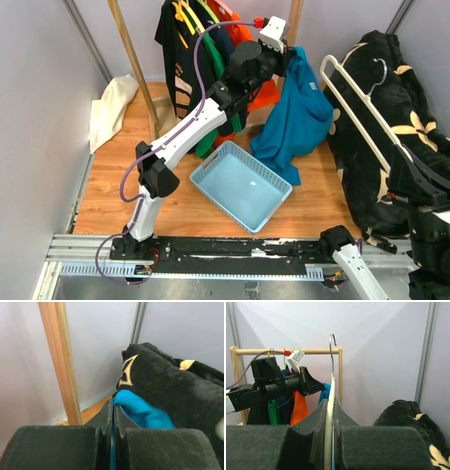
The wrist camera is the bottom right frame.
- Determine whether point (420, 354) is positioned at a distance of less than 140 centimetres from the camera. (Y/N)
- Y.
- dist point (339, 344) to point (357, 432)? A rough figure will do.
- 82 centimetres.
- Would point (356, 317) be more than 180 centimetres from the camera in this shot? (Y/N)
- N.
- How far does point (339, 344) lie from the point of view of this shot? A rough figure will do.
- 82 centimetres.
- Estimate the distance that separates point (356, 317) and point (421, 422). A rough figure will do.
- 61 centimetres.
